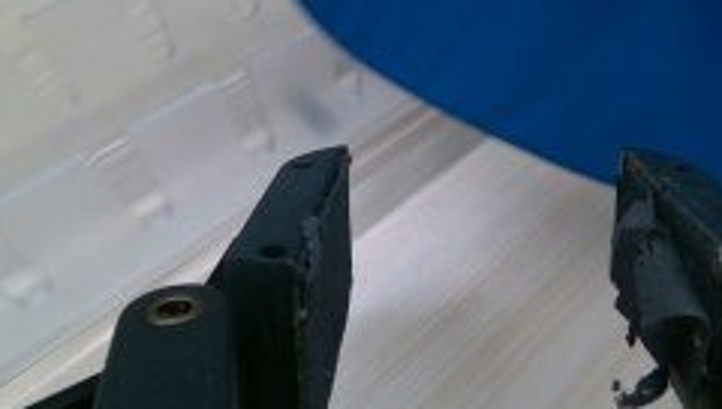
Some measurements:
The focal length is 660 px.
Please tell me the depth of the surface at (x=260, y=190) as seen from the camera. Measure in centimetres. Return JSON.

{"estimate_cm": 23.6}

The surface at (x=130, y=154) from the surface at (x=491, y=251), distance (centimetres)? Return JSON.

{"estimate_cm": 12.3}

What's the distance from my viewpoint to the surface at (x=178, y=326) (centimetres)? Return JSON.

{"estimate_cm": 6.4}

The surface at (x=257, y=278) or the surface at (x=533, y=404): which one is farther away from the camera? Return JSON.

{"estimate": "surface at (x=533, y=404)"}

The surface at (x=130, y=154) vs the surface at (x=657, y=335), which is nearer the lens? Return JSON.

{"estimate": "surface at (x=657, y=335)"}

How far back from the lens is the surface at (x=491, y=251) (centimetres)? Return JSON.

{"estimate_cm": 23.2}

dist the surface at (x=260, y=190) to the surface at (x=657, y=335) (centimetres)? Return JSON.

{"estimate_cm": 17.5}

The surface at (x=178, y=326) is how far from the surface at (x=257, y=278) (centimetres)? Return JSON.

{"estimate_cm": 0.9}

